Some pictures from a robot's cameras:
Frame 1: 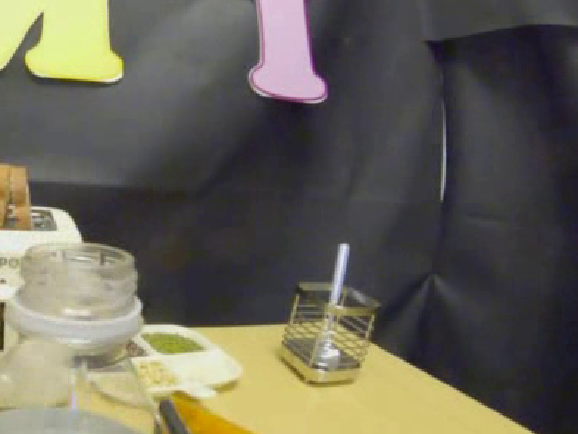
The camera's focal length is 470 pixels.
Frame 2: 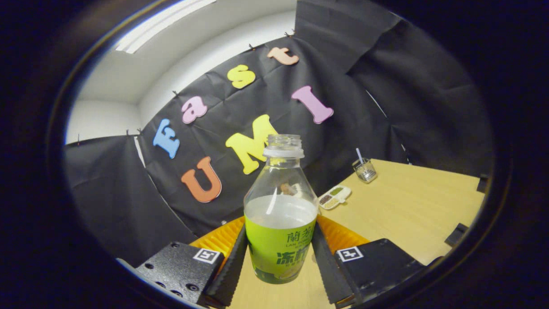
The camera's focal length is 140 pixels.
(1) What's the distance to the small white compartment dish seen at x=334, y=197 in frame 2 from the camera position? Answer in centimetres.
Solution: approximately 62.6 cm
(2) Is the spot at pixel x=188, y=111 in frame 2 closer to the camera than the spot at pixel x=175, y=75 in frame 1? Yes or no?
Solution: no
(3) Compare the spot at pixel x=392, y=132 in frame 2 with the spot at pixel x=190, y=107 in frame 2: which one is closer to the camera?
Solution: the spot at pixel x=392, y=132 in frame 2
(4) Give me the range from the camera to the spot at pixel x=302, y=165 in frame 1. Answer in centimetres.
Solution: approximately 81.9 cm
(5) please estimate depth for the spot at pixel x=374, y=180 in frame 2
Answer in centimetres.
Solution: approximately 54.7 cm
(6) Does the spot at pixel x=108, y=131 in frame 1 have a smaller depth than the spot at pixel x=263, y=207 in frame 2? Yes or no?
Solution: no
